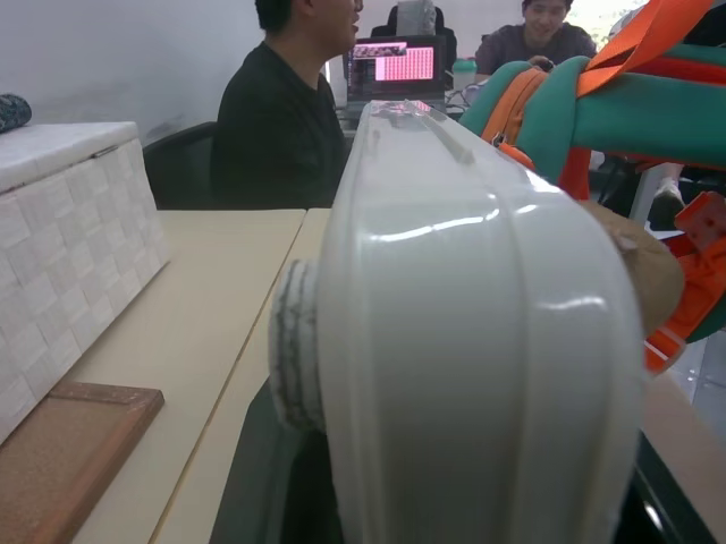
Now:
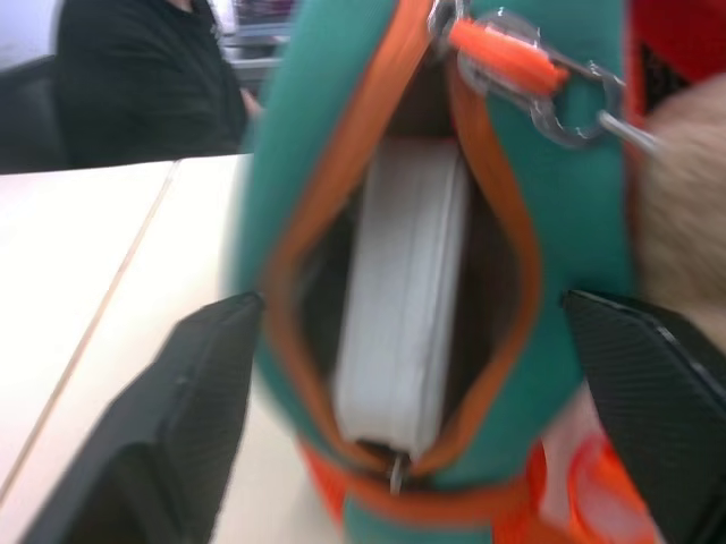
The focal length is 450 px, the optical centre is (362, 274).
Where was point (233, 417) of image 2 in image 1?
on the gripper
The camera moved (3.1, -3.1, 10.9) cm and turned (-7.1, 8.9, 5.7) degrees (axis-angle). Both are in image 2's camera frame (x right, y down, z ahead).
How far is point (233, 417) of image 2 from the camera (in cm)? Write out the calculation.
Match in image 1: it moves with the camera, so can't triangulate
Depth ≈ 7.6 cm
